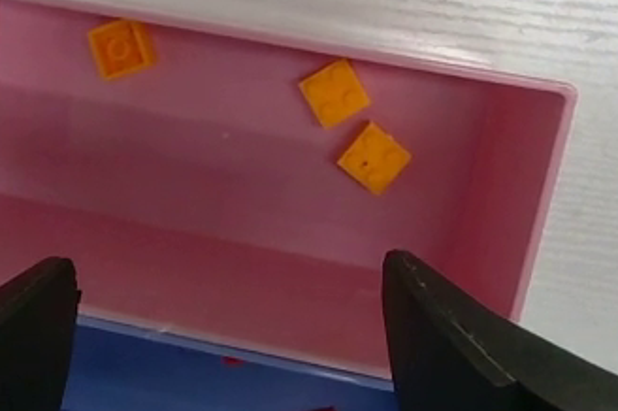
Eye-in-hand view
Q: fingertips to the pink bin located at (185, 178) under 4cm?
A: No.
